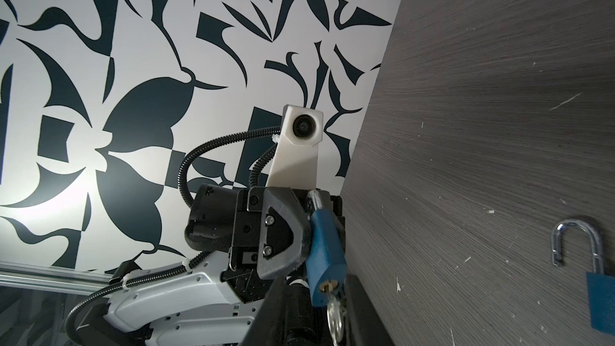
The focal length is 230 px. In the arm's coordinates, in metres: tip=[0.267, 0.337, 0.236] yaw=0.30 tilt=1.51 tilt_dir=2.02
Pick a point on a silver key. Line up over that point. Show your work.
Silver key: pixel (335, 315)
Going straight down, the gripper lands at: (314, 287)
Gap right in the image ≈ 0.020 m
Gap up in the image ≈ -0.017 m
Image right, in the arm's axes = (cos(yaw), sin(yaw)) = (cos(0.30), sin(0.30)) = (0.955, 0.296)
Image up, in the arm's axes = (-sin(yaw), cos(yaw)) = (-0.296, 0.955)
Move = gap right · image right + gap up · image up = 0.020 · (0.955, 0.296) + (-0.017) · (-0.296, 0.955) = (0.024, -0.010) m
New position = tip + move = (0.267, 0.337) + (0.024, -0.010) = (0.291, 0.327) m
Distance to move = √(0.024² + (-0.010)²) = 0.026 m
Lined up already (within 0.02 m)? 0.026 ≥ 0.02, so no
